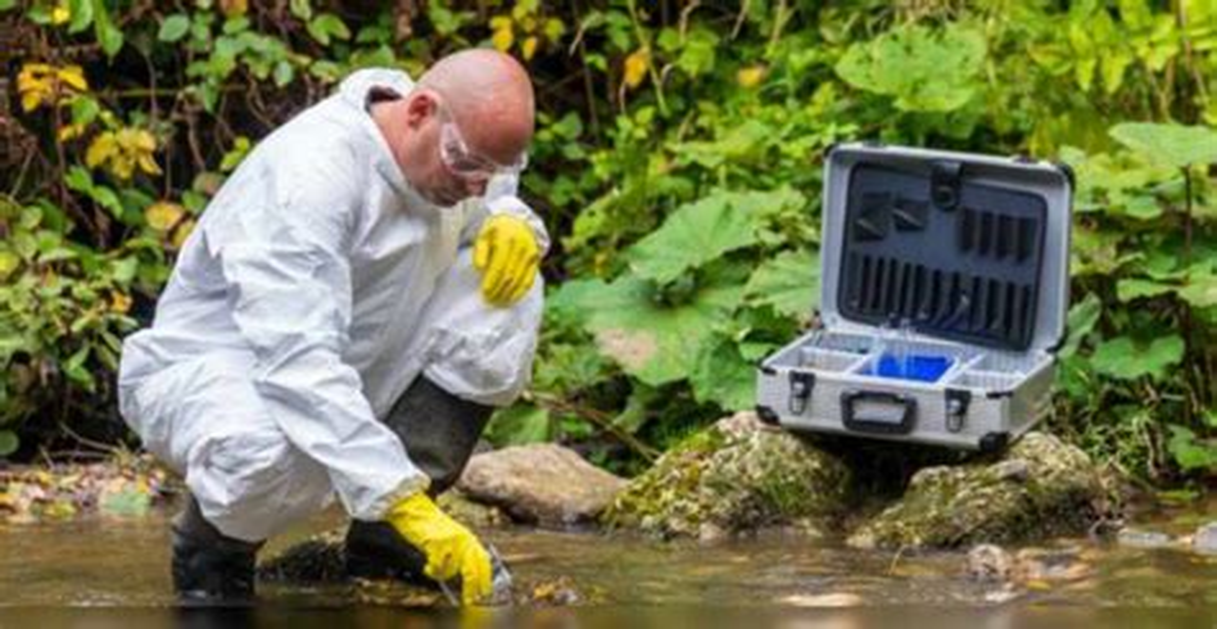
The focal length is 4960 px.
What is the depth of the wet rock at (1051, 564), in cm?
1000.1
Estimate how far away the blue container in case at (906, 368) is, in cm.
1167.5
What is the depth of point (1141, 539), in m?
10.867
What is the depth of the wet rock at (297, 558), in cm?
964.5
